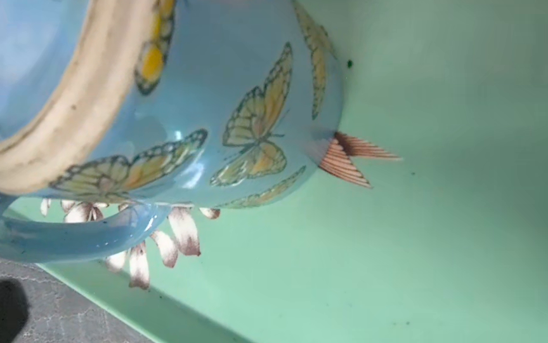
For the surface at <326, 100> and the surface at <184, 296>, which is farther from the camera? surface at <184, 296>
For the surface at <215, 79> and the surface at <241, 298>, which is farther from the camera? surface at <241, 298>
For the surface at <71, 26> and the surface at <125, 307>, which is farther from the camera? surface at <125, 307>
